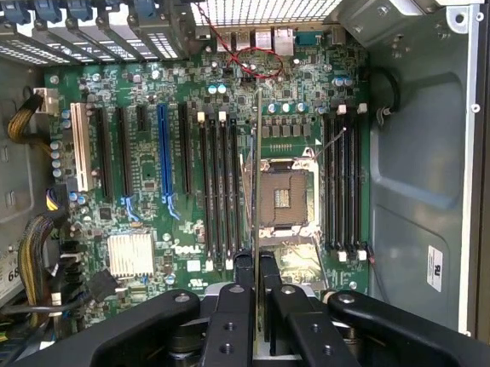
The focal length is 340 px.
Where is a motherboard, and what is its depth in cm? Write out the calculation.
Position in the image: (153, 139)
Edges: (66, 193), (368, 158)
Size in the image = √((368 - 66)² + (193 - 158)²) = 304 px
Real size ≈ 31.0 cm
Depth = focal length × real size / size in the image = 340 × 31.0 / 304 = 34.7 cm
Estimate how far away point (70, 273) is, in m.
0.34
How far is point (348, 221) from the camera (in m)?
0.34
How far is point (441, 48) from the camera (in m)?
0.22
